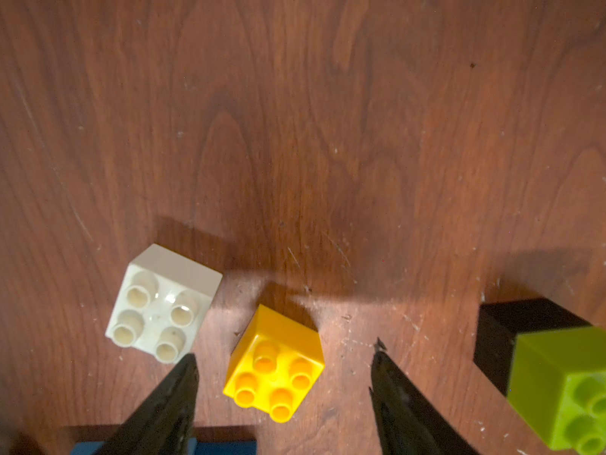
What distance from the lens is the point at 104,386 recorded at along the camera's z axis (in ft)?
0.390

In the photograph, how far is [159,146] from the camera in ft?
0.310

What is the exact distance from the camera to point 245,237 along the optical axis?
10.7cm

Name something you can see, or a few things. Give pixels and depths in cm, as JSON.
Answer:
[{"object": "black brick", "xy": [506, 331], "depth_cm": 11.1}, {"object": "lime-green brick", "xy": [584, 386], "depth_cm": 8.9}, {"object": "yellow brick", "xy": [277, 366], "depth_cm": 10.4}, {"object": "white brick", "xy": [164, 300], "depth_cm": 9.3}]

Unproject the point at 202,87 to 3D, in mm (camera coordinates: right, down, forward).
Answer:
(-37, -47, 91)

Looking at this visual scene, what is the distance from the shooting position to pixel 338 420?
0.137m

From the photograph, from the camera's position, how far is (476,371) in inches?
5.32

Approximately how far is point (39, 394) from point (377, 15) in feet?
0.694

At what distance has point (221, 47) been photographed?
3.47 inches

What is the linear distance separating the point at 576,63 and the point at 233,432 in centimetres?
21.4

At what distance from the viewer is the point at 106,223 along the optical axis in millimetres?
100

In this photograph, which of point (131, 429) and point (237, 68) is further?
point (237, 68)

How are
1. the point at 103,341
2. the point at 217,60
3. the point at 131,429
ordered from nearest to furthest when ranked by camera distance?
the point at 131,429 → the point at 217,60 → the point at 103,341

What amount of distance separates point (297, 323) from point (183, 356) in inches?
1.92

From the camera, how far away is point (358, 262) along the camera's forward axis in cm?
11.4

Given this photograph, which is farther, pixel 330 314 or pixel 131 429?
pixel 330 314

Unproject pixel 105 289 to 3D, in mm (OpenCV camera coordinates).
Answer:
(-86, 25, 107)

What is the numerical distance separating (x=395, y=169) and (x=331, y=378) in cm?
9.9
